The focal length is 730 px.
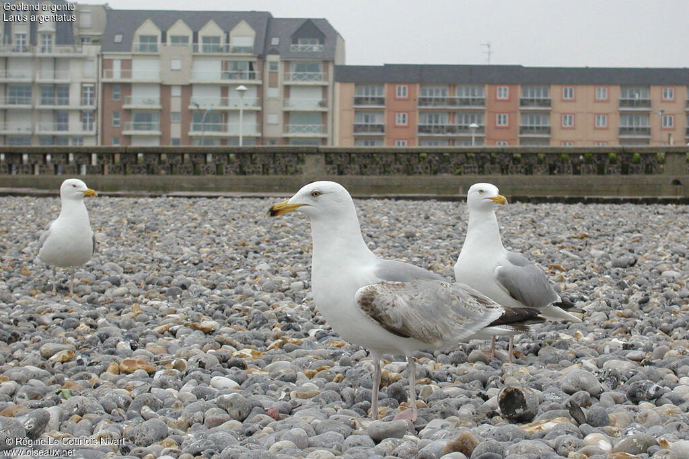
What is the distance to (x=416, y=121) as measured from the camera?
2773 inches

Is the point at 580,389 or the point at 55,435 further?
the point at 580,389

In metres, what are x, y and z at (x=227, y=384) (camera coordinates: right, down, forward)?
(-0.67, 0.89, 4.21)

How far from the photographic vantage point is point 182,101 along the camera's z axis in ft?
220

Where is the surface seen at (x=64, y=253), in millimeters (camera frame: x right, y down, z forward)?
(-2685, 226, 7023)

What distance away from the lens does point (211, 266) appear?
29.4 feet

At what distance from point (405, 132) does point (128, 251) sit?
2446 inches

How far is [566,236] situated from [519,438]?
9038 millimetres

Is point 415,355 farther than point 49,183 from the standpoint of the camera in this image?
No

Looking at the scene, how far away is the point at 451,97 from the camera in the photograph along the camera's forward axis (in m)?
70.4

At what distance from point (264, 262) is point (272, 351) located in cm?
421

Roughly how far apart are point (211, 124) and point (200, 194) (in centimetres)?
4466

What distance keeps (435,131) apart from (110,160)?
48.2 meters

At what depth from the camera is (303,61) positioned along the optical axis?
218 ft

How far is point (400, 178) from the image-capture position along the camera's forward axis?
24406mm

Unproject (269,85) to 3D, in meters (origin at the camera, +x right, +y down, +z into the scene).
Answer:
(-6.84, -13.13, 66.88)

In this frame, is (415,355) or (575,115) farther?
(575,115)

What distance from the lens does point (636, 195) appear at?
917 inches

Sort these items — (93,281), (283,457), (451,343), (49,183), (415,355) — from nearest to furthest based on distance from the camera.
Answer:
(283,457) < (451,343) < (415,355) < (93,281) < (49,183)

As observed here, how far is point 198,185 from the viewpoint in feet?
81.7

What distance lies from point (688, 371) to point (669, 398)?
560mm

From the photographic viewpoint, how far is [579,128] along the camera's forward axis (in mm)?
71562

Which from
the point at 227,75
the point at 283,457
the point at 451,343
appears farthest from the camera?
the point at 227,75
